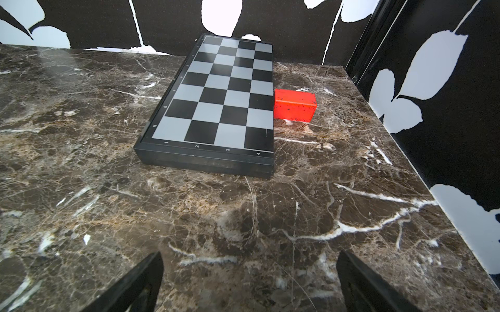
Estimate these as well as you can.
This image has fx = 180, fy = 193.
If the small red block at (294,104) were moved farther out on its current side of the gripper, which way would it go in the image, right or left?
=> Right
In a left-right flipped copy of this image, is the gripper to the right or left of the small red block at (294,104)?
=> Right
